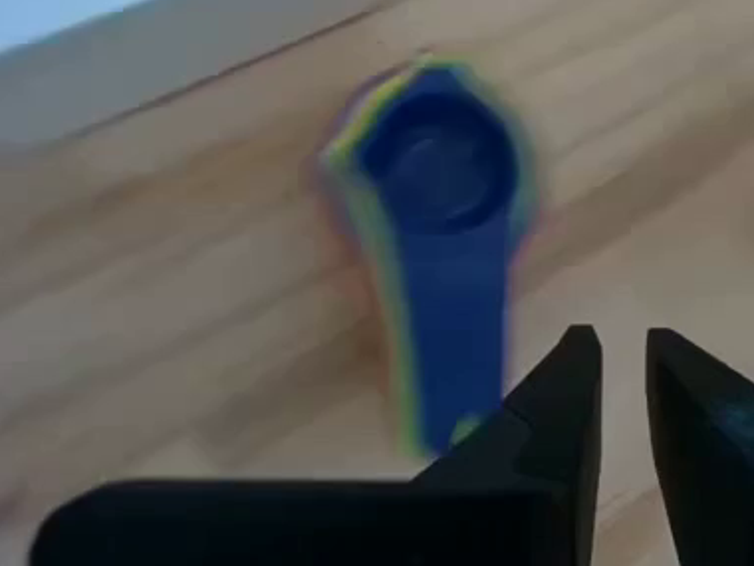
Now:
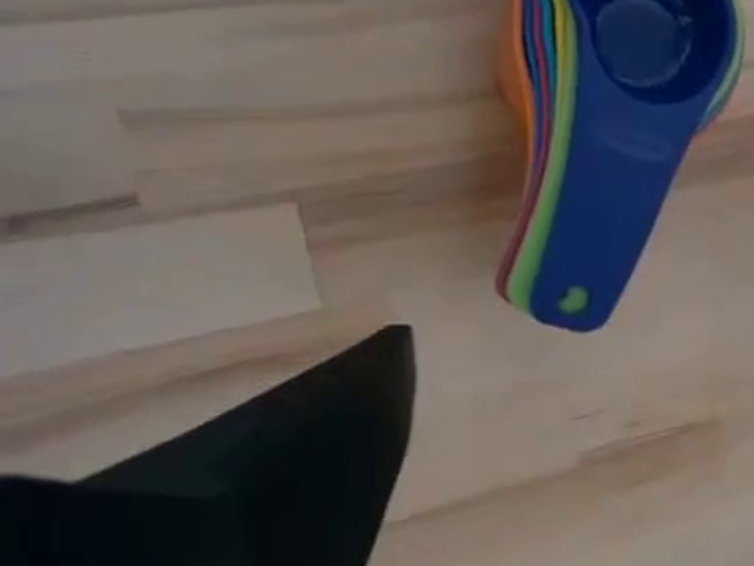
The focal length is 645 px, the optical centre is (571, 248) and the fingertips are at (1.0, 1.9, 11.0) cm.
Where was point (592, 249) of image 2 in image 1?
[461, 377]
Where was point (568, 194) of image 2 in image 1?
[422, 338]
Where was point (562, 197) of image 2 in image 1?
[419, 343]
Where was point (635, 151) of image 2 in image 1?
[464, 278]
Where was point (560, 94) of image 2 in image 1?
[377, 257]
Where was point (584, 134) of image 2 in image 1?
[411, 282]
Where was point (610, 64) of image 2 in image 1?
[419, 209]
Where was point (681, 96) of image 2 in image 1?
[491, 212]
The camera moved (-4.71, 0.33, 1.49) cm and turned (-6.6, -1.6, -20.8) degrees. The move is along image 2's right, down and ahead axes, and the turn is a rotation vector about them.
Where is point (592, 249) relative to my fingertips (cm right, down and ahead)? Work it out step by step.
Same point in image 1: (461, 377)
Lens distortion: small
Without the rotation = (461, 377) rotated by (6.6, 1.6, 20.8) degrees = (456, 259)
Parallax in x = 456 - 592 = -136 px
Pixels from centre = 456 - 571 = -115 px
Depth = (focal length × move right - pixels from centre × move ahead) / parallax = (645 × (-4.71) - (-115) × 1.49) / (-136) = (-3037.95 - (-171.35)) / (-136) = -2866.6 / (-136) = 21.1 cm
Right of the camera = (x - centre x) × depth / focal length = (592 - 571) × 21.1 / 645 = 0.7 cm
Down from the camera = (y - centre y) × depth / focal length = (249 - 248) × 21.1 / 645 = 0.0 cm
Offset = (right, down, depth) - fingertips = (0.7, 0.0, 21.1) - (1.0, 1.9, 11.0) = (-0.3, -1.9, 10.1) cm
Between the fingers? no
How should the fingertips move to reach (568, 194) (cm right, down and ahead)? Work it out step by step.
Same point in image 1: (422, 338)
Lens distortion: small
Without the rotation = (422, 338) rotated by (6.6, 1.6, 20.8) degrees = (432, 210)
Parallax in x = 432 - 568 = -136 px
Pixels from centre = 432 - 571 = -139 px
Depth = (focal length × move right - pixels from centre × move ahead) / parallax = (645 × (-4.71) - (-139) × 1.49) / (-136) = (-3037.95 - (-207.11)) / (-136) = -2830.84 / (-136) = 20.8 cm
Right of the camera = (x - centre x) × depth / focal length = (568 - 571) × 20.8 / 645 = -0.1 cm
Down from the camera = (y - centre y) × depth / focal length = (194 - 248) × 20.8 / 645 = -1.7 cm
Offset = (right, down, depth) - fingertips = (-0.1, -1.7, 20.8) - (1.0, 1.9, 11.0) = (-1.1, -3.6, 9.8) cm
Between the fingers? no
